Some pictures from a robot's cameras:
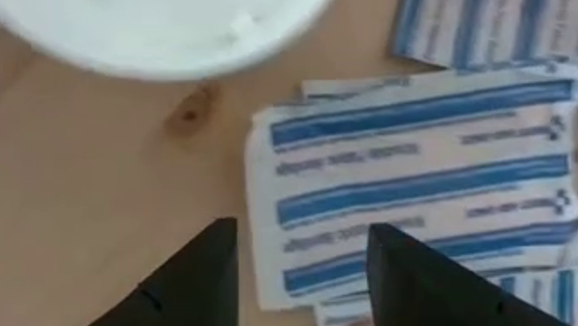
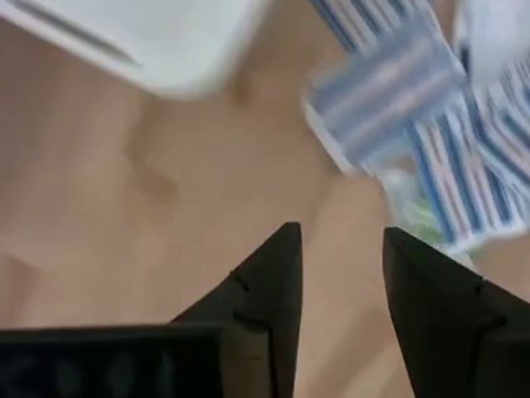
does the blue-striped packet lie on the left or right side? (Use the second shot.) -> Right
